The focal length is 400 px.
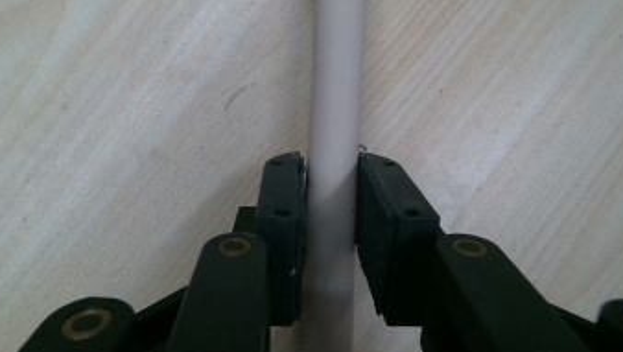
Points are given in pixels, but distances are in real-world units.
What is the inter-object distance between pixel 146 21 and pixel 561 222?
0.455ft

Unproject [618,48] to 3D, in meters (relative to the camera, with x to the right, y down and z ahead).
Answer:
(0.098, -0.041, 0.130)

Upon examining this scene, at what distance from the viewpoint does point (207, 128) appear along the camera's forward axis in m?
0.116

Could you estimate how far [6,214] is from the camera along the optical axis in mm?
109

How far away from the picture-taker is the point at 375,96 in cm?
12.2

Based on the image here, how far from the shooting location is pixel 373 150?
12.0 centimetres

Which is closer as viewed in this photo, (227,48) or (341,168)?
(341,168)

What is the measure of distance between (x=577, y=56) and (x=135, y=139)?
139 millimetres

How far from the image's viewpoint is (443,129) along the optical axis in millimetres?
122

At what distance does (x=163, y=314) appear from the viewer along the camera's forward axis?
0.066m

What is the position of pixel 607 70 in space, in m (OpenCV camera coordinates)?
(0.094, -0.033, 0.129)

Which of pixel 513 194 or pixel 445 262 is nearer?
pixel 445 262

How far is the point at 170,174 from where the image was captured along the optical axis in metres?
0.114

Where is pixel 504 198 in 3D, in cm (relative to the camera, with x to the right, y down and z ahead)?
(5.8, 0.7, 12.2)

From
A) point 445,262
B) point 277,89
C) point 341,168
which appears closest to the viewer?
point 445,262

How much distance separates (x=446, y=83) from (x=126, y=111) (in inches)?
3.78

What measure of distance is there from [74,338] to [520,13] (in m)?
0.144

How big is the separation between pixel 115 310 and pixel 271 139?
0.069 meters

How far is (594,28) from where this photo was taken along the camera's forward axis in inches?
5.13

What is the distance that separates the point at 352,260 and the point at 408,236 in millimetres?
22

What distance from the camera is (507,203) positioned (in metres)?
0.122

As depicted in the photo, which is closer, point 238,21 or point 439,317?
point 439,317

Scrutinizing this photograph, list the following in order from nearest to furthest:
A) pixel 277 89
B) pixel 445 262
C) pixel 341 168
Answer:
pixel 445 262 < pixel 341 168 < pixel 277 89
